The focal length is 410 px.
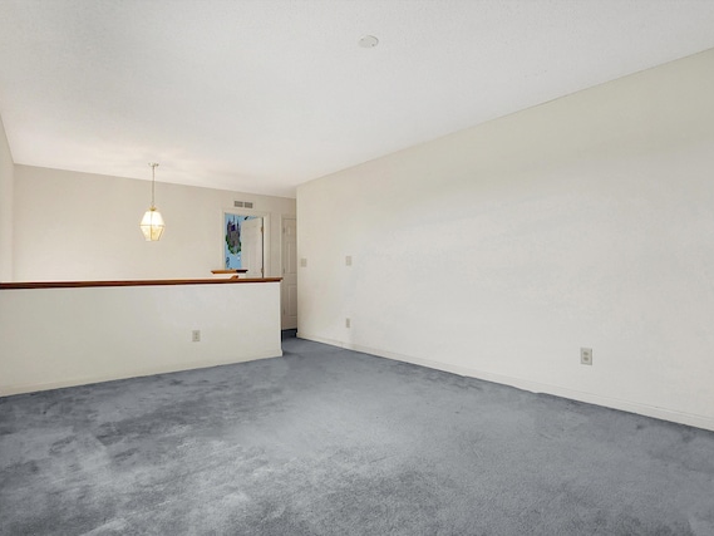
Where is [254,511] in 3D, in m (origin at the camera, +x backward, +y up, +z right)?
(-1.71, -1.03, -0.43)

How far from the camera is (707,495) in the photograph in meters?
1.86

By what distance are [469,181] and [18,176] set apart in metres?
5.59

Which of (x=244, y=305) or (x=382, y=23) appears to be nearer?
(x=382, y=23)

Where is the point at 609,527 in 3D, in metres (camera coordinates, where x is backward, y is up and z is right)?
(-1.61, -1.03, 1.00)

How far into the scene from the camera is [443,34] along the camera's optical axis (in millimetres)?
2448

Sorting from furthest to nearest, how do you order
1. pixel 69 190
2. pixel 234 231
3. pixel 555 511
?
pixel 234 231
pixel 69 190
pixel 555 511

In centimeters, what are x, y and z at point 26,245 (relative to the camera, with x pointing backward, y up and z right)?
(-519, 29, -421)

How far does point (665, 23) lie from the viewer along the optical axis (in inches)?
92.3

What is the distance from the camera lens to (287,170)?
5.59 m

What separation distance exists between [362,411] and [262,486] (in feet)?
3.91

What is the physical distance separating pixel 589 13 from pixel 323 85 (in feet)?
5.78

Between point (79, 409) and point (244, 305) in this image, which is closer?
point (79, 409)

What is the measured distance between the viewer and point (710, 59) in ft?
8.64

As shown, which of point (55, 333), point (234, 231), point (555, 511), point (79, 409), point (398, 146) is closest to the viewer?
point (555, 511)

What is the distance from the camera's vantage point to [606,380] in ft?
10.1

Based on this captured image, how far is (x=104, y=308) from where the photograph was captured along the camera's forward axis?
3960 mm

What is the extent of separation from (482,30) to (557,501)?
8.25 feet

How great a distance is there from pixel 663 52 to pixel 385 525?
3.25 meters

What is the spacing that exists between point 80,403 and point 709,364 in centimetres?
449

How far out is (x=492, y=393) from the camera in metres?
3.43

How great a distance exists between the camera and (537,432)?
259 cm
